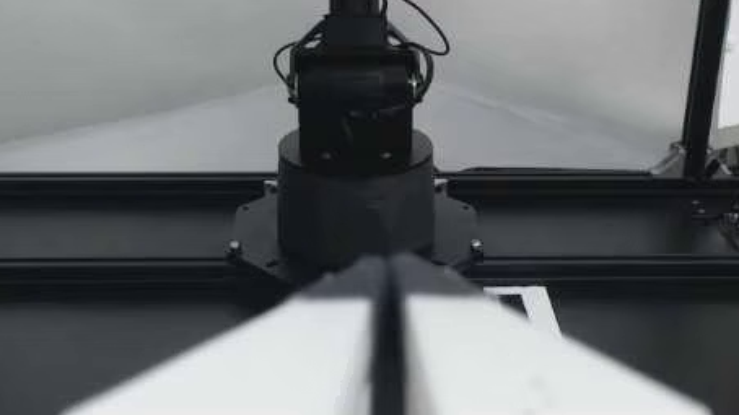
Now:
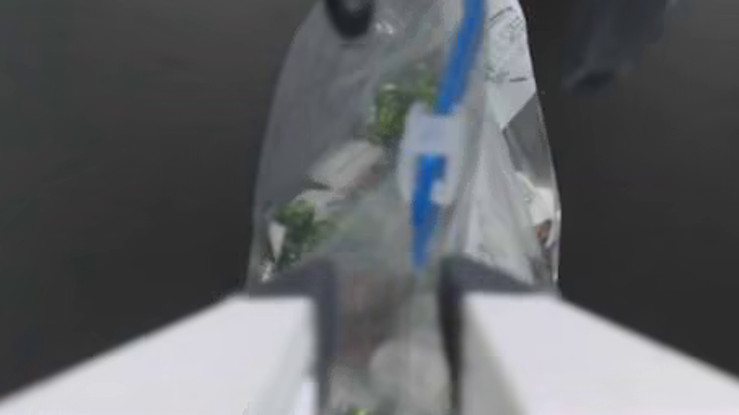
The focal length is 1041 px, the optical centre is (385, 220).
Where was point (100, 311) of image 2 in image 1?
out of view
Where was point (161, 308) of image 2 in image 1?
out of view
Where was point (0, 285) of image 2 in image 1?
out of view
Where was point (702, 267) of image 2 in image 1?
out of view
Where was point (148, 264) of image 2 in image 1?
out of view
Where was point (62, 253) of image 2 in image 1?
out of view
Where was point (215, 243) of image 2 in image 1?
out of view
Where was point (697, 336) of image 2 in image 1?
out of view
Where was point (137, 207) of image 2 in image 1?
out of view
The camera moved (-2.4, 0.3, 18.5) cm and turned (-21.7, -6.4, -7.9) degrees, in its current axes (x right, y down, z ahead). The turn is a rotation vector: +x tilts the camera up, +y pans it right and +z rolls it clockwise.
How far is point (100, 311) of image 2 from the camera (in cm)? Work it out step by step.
Match in image 1: out of view, so can't triangulate
Estimated depth: about 30.2 cm
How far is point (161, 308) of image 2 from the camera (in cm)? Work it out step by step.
Match in image 1: out of view, so can't triangulate
Estimated depth: about 30.3 cm
